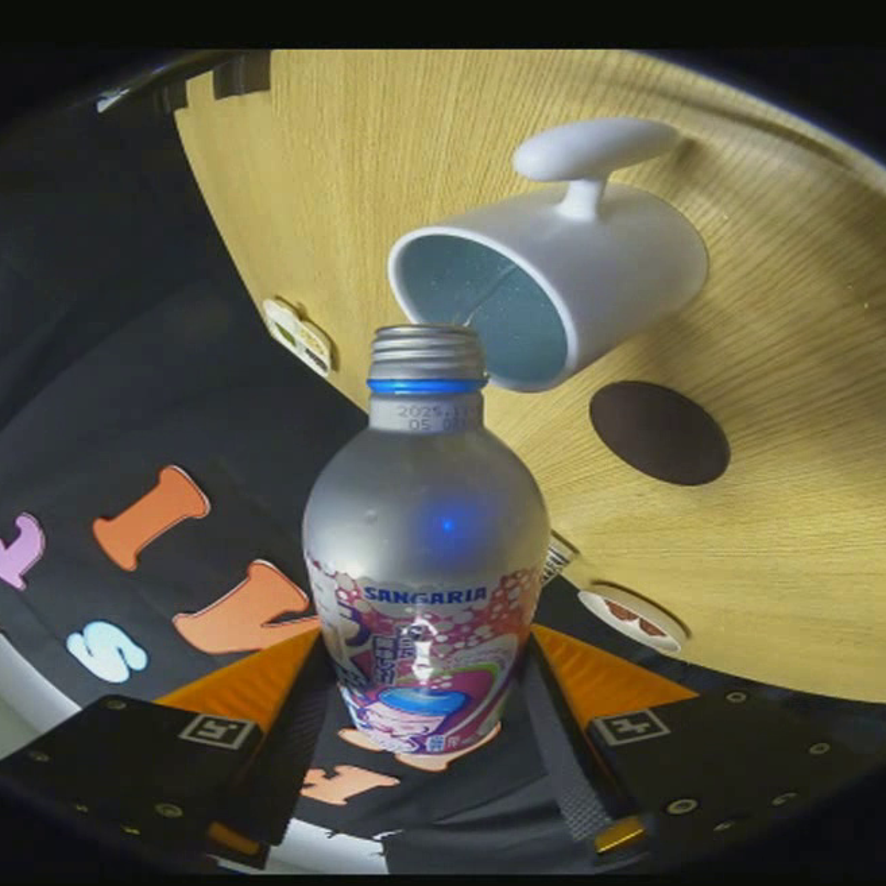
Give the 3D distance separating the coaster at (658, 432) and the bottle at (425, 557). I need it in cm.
17.6
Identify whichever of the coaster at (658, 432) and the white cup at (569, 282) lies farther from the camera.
coaster
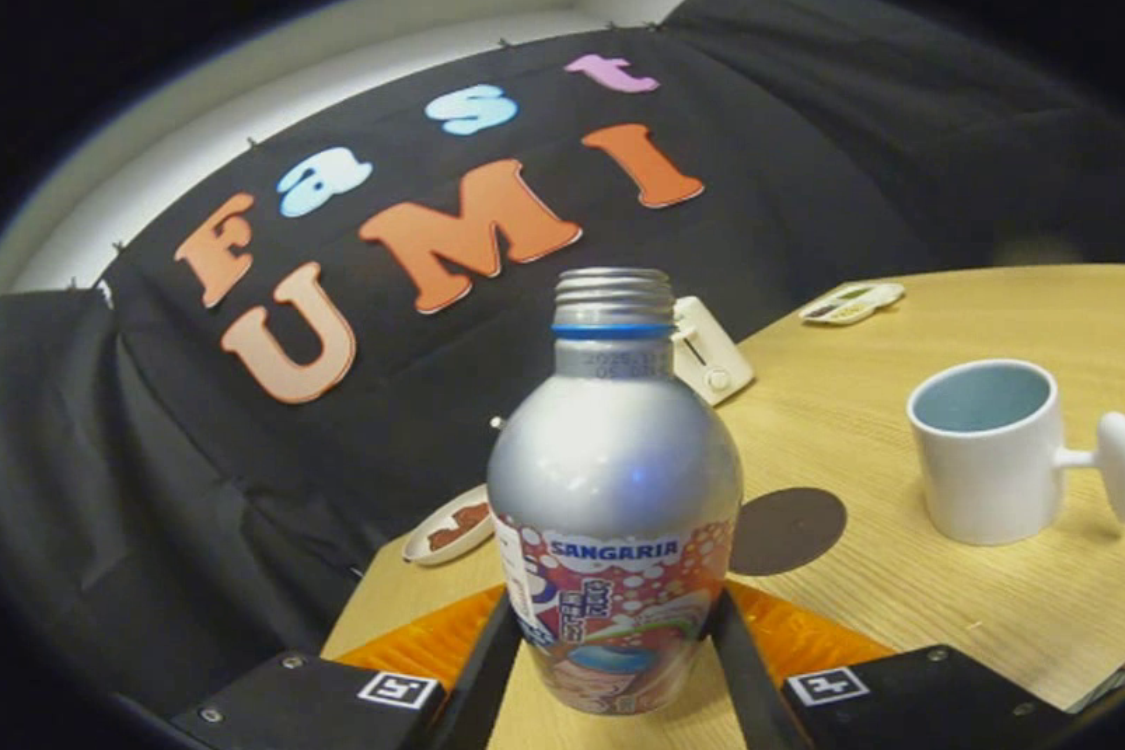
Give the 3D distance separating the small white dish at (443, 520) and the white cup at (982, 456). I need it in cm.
66.7
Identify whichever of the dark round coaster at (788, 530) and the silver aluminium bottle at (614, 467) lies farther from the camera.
dark round coaster
